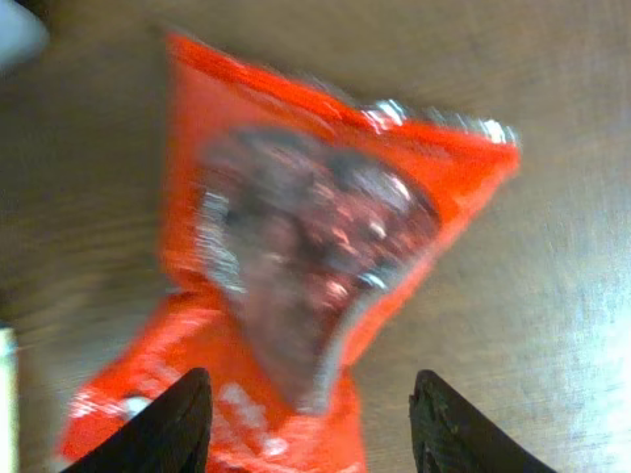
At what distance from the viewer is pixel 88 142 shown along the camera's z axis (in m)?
0.173

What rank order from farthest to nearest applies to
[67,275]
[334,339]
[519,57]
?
1. [67,275]
2. [334,339]
3. [519,57]

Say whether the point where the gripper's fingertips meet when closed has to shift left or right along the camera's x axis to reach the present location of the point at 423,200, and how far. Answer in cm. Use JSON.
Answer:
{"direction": "right", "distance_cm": 4.0}

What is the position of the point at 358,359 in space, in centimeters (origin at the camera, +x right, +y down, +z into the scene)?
(1.7, 4.9, 17.1)

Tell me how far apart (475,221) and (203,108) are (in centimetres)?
10.8

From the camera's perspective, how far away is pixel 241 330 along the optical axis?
0.553 ft

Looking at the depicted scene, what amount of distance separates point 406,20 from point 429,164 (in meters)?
0.050

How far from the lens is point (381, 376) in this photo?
0.171m

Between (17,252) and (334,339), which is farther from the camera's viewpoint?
(17,252)

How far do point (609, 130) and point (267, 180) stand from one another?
0.116 metres

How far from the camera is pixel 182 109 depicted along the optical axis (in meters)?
0.162

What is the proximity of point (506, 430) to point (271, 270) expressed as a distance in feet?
0.364

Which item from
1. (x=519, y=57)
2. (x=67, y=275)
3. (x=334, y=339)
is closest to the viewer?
(x=519, y=57)

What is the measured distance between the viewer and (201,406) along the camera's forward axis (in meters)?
0.087

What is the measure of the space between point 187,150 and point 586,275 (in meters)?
0.152

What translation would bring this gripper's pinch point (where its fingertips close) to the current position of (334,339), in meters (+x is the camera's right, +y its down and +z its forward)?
(0.009, 0.005, 0.068)

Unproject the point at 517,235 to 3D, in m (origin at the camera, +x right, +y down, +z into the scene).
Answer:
(0.072, 0.000, 0.152)

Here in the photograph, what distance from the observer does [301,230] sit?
0.156m

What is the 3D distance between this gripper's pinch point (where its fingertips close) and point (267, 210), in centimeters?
7.8

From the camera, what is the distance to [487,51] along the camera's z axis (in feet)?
0.467

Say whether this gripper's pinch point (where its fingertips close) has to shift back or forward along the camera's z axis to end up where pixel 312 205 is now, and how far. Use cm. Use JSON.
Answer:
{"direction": "forward", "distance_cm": 5.9}

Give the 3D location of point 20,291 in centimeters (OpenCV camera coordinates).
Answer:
(-13.6, 2.5, 19.3)

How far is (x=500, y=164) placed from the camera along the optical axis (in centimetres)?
14.8

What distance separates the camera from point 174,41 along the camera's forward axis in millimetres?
159

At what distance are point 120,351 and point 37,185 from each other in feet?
0.266

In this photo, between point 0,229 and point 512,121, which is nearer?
point 512,121

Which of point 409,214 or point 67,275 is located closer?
point 409,214
